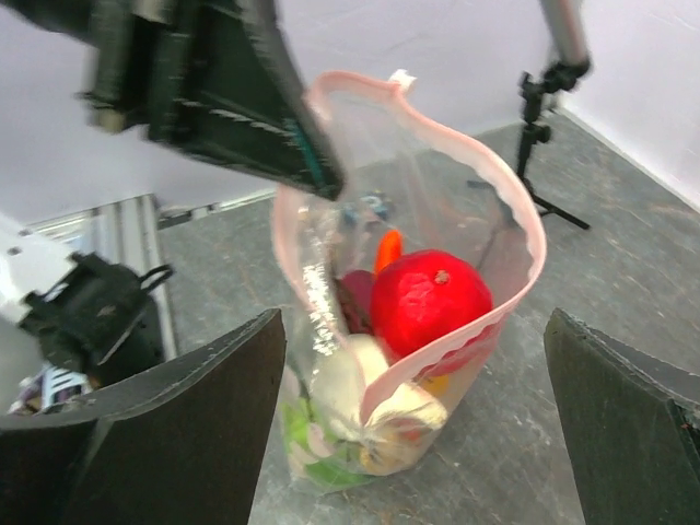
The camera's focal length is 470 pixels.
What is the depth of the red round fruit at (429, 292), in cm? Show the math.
True span: about 6.3 cm
Opposite edges: (371, 323), (475, 269)
Span in pixels = sqrt((475 - 371)^2 + (323 - 269)^2) = 117 px
Depth = focal length * true span / span in pixels = 470 * 6.3 / 117 = 25.3 cm
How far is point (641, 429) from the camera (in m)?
0.085
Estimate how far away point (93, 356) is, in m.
0.396
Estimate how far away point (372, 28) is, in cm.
68.4
